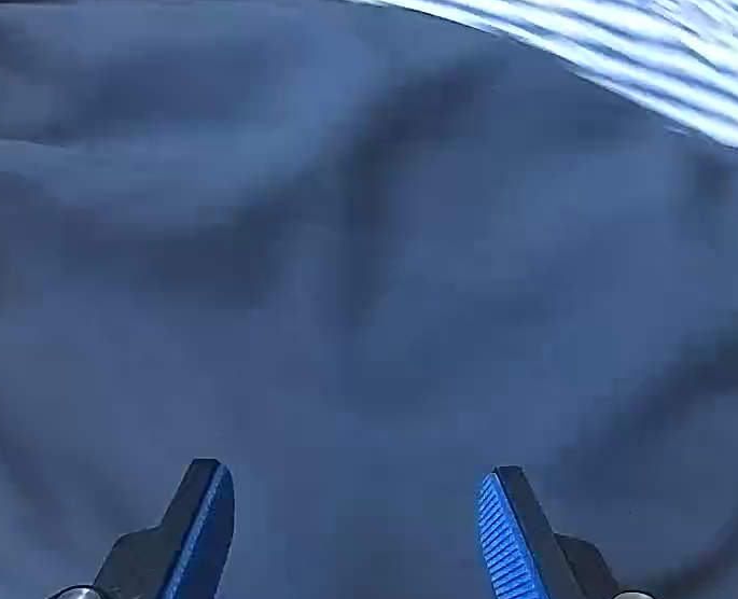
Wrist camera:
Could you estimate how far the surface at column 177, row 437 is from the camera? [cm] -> Around 16.0 cm
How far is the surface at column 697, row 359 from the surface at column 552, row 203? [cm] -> Around 7.2 cm
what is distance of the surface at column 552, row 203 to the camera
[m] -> Around 0.218 m
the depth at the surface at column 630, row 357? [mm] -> Around 196 mm
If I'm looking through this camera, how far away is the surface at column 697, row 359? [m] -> Around 0.201 m
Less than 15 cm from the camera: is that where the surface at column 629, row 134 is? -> No
